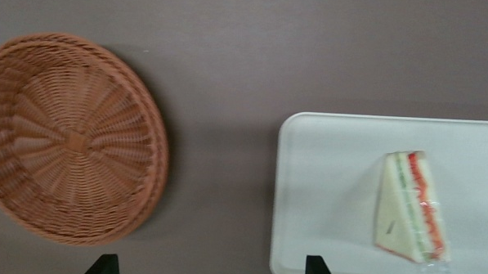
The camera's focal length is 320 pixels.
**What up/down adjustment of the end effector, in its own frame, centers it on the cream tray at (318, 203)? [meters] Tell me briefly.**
Shift 0.065 m down.

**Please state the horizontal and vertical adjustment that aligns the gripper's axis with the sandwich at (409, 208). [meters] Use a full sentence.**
The gripper should go 0.225 m to the right and 0.048 m down.

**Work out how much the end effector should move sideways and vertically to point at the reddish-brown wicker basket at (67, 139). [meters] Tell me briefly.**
You'd go 0.237 m to the left and 0.028 m up.

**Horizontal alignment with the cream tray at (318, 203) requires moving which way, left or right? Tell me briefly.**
Right.

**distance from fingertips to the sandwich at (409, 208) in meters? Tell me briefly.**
My estimate: 0.319 m.

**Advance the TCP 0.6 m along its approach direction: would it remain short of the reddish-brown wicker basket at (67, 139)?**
No.

